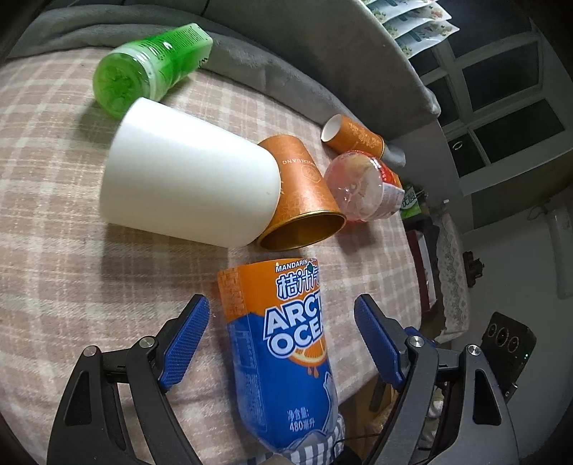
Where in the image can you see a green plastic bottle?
(150, 68)

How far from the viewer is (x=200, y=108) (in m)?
0.18

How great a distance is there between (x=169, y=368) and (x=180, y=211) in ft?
0.24

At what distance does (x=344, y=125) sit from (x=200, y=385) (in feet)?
1.10

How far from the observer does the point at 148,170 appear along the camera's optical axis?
0.260 ft

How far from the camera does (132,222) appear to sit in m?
0.10

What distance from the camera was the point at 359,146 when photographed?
0.961 ft

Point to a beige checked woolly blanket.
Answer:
[54, 222]

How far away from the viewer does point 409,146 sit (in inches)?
18.91

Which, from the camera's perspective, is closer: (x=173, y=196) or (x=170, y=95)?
(x=173, y=196)

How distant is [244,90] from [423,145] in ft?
1.62

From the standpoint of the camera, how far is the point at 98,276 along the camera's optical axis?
99 mm

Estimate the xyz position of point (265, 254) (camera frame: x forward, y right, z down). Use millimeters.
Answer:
(188, -14, 14)

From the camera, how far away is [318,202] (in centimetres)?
14.6

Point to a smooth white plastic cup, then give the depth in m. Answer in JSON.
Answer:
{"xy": [190, 179], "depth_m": 0.092}

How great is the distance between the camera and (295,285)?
111 millimetres

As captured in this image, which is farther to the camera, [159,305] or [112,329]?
[159,305]

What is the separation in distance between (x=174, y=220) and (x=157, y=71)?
11.2 centimetres

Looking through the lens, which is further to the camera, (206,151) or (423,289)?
(423,289)

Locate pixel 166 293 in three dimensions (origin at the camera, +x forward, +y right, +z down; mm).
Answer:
(126, -75, 36)
